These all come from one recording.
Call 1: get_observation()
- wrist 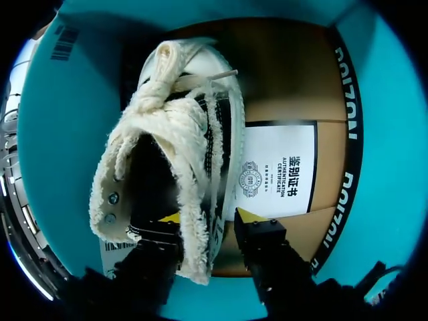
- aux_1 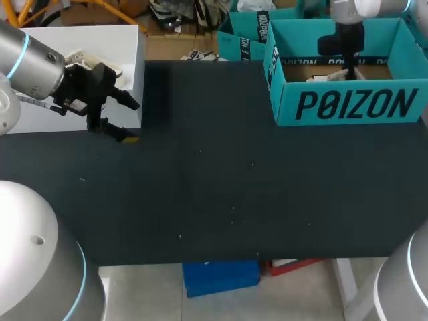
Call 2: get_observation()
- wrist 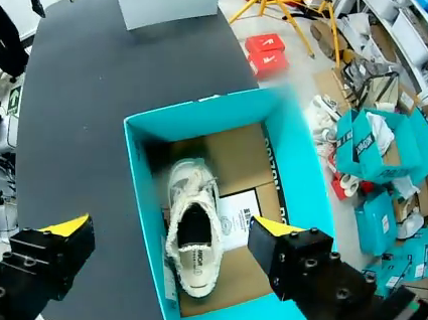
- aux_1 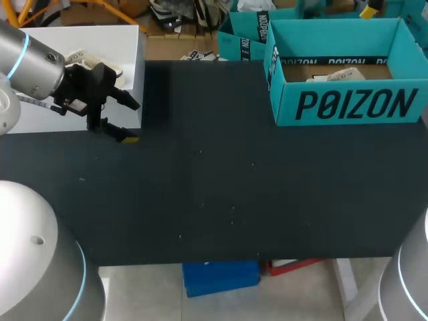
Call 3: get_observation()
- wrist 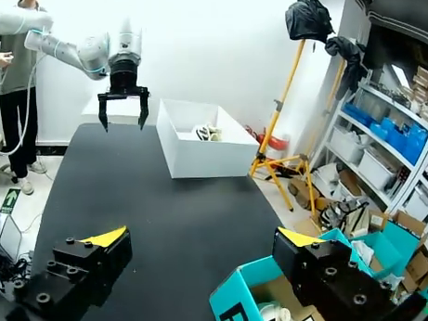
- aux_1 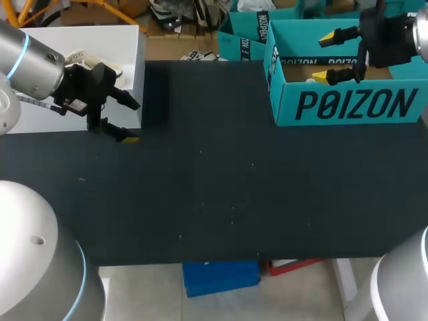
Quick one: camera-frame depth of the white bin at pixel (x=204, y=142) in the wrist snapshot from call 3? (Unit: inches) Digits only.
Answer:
22.7
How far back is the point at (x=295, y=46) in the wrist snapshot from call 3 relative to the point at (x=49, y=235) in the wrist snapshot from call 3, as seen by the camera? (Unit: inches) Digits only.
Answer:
55.2
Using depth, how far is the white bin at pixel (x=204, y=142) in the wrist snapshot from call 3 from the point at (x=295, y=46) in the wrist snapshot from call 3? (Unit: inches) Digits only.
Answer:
73.3
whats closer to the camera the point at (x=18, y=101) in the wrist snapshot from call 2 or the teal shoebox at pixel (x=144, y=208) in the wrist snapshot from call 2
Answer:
teal shoebox at pixel (x=144, y=208) in the wrist snapshot from call 2
